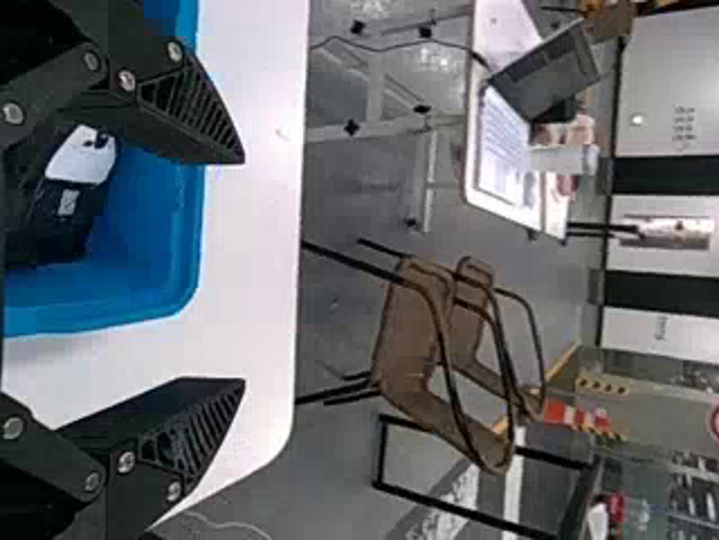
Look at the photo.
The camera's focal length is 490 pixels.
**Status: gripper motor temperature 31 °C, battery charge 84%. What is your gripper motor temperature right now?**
My gripper motor temperature is 31 °C.

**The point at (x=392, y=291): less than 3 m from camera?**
yes

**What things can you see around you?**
I can see my black gripper fingers, a blue bin with black and white items in it, a white table, brown chairs, another table with a dark screen or laptop on it, and some striped markings in the background.

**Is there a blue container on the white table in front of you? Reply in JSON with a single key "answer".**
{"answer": "yes"}

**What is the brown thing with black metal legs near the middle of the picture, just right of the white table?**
a chair

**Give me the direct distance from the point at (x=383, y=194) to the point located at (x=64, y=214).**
1.90 m

